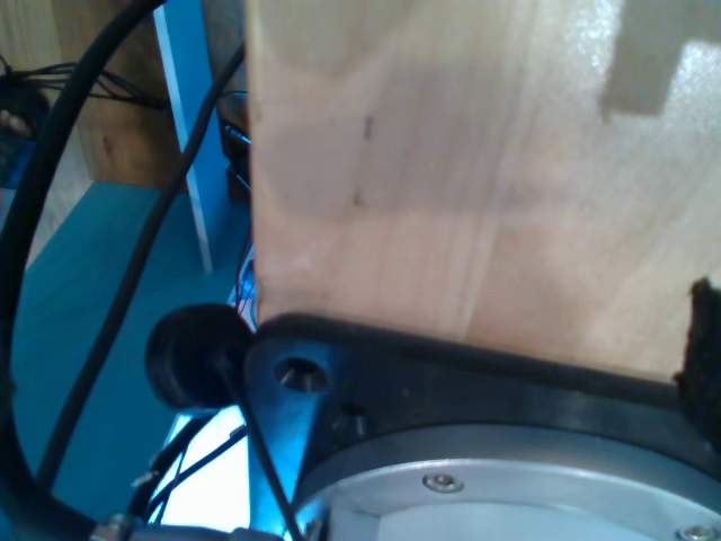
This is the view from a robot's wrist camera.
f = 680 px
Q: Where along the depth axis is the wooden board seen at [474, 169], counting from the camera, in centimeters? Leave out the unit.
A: 11
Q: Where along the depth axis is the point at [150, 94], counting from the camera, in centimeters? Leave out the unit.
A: 130
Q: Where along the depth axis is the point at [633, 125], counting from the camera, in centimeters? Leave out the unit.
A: 10
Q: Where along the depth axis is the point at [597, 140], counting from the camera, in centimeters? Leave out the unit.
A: 10
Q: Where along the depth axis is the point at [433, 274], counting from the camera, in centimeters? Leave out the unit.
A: 12
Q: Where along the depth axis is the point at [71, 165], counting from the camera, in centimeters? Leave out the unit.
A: 145
